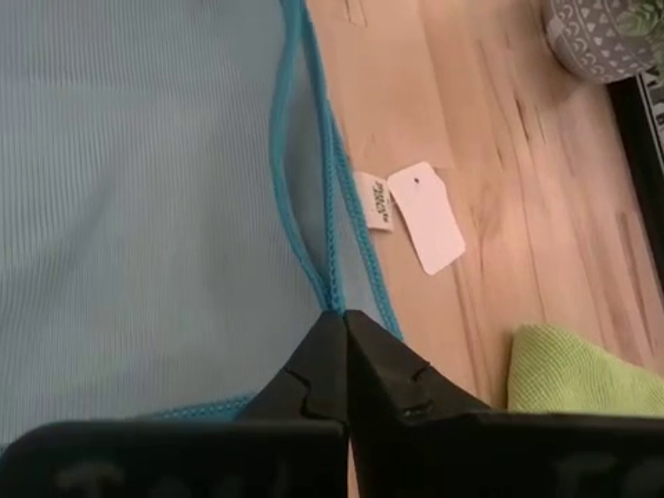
the surface at 394,223 further from lens than the surface at 237,329 yep
what's the real distance the surface at 584,313 to the surface at 235,177
Answer in centimeters. about 23.9 cm
Estimate the distance between the camera and the surface at 523,289. Answer in centimeters. about 25.4 cm
how far away is the surface at 584,313 from the camera in this shot
Answer in centimeters. about 28.9 cm
